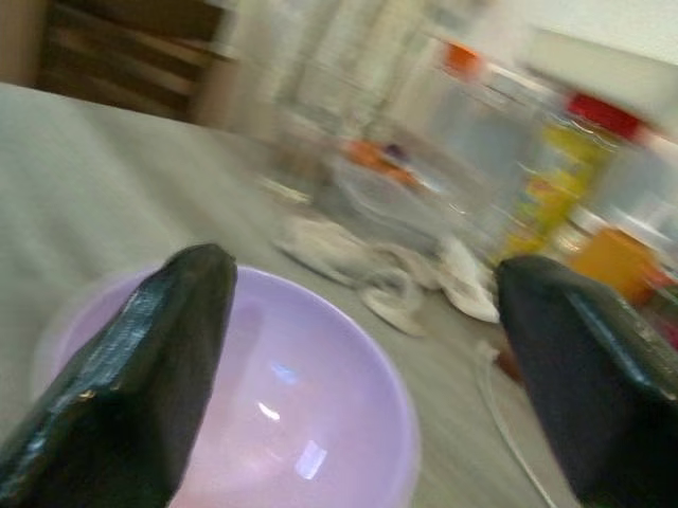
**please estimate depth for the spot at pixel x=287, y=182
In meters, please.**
about 0.479 m

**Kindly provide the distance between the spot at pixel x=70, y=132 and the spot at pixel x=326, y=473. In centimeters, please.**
about 38.8 cm

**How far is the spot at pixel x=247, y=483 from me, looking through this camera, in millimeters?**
about 182 mm

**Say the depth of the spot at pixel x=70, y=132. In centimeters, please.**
about 40.1 cm

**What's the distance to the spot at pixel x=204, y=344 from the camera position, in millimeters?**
about 80 mm

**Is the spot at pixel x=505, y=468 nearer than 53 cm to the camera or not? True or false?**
true

